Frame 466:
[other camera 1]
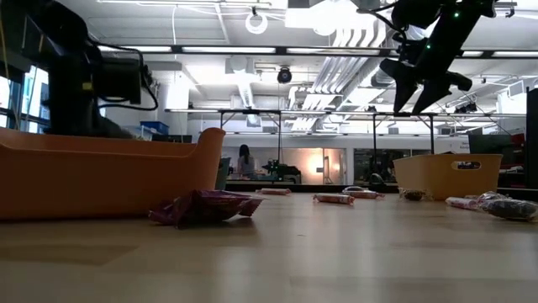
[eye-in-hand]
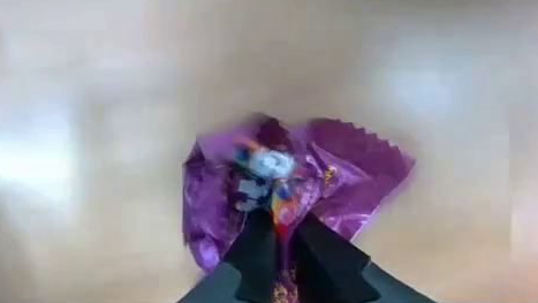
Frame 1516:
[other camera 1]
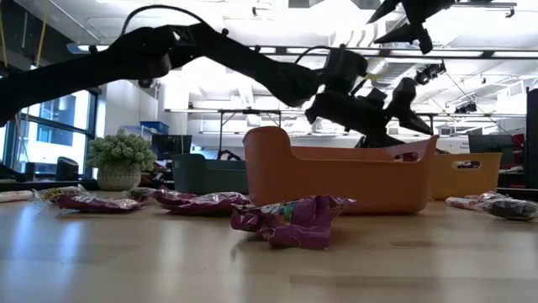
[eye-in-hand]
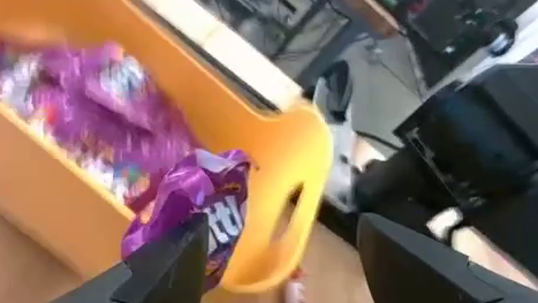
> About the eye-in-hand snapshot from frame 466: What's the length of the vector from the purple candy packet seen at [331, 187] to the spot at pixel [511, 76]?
0.069 meters
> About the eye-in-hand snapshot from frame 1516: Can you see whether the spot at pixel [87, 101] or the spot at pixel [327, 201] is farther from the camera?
the spot at pixel [327, 201]
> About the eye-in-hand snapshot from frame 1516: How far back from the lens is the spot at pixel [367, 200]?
0.311 meters
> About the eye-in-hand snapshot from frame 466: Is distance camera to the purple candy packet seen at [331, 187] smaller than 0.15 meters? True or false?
true
